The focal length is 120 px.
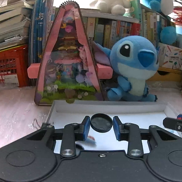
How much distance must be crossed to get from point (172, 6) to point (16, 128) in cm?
74.3

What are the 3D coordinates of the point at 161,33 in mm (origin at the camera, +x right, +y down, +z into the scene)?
(276, -236, 361)

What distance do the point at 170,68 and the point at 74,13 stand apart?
430 millimetres

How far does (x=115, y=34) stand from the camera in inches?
14.06

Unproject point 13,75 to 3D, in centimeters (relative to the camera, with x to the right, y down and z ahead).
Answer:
(-26.3, -5.1, 32.7)

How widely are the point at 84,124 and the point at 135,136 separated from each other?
55 mm

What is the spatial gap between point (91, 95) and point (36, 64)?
178 mm

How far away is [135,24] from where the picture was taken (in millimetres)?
321

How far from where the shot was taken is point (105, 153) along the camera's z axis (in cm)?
6.0

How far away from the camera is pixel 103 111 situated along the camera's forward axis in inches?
10.68

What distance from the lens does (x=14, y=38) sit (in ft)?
0.826

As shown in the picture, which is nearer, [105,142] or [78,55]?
[105,142]

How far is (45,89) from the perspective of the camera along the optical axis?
276mm

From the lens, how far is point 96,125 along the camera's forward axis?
159 mm

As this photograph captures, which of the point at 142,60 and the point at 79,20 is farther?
the point at 142,60

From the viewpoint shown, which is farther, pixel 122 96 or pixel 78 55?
pixel 122 96

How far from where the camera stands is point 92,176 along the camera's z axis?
43 mm
